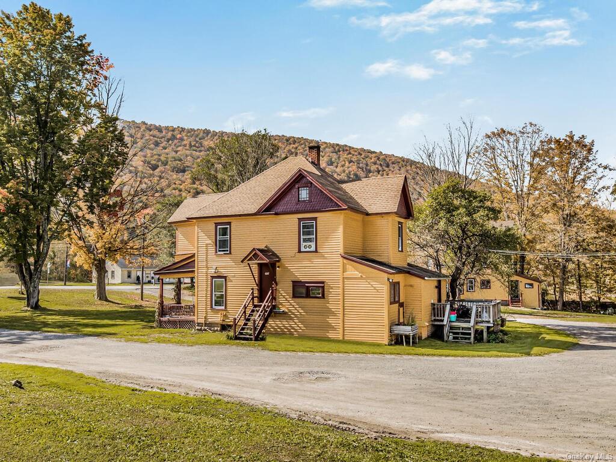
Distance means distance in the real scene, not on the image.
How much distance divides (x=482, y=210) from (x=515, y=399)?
18.6 metres

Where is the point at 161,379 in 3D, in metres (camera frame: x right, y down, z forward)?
(-4.60, 4.67, 15.34)

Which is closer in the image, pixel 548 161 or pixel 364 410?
pixel 364 410

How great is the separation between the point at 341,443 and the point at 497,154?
165 ft

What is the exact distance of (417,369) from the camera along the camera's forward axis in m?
17.8

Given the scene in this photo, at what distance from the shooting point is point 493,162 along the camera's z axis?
54.2m

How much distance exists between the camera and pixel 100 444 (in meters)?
9.66

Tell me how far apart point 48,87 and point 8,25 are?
5271 millimetres

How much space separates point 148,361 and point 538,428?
1347 cm

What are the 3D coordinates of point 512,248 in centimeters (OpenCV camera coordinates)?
(1301, 109, 3114)

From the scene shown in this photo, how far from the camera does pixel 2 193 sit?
31.2 meters

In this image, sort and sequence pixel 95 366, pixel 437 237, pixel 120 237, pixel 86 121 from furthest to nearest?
pixel 120 237, pixel 86 121, pixel 437 237, pixel 95 366

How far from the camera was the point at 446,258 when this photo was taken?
34688 mm

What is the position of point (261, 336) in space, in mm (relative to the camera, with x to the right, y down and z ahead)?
(-2345, 5379, 24906)

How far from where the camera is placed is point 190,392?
13781 millimetres

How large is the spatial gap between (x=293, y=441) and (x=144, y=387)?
6.35 metres

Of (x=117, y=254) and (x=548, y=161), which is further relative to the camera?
(x=548, y=161)

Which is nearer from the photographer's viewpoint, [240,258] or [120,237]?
[240,258]

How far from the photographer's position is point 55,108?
36.1 meters

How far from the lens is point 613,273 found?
49.1m

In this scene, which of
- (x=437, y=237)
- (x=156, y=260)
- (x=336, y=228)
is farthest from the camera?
(x=156, y=260)

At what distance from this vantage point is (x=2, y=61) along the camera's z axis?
3431 centimetres

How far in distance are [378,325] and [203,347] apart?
8401 millimetres
